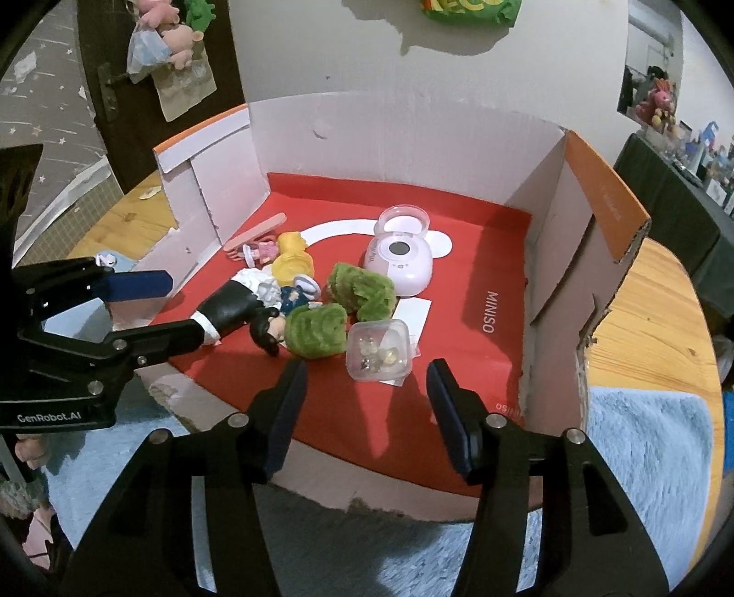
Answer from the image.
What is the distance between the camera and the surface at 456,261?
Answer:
Approximately 0.203m.
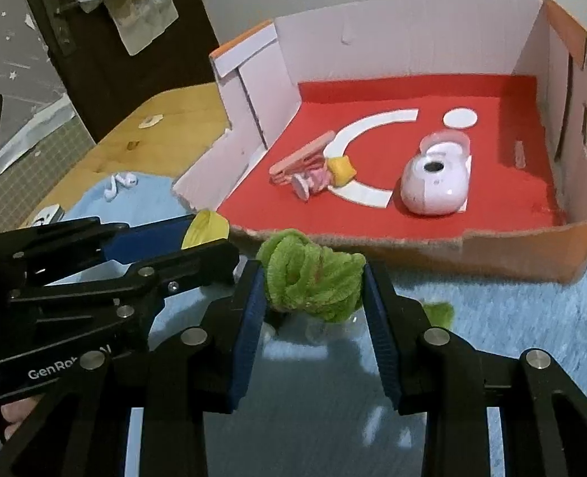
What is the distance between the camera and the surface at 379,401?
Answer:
Approximately 0.155m.
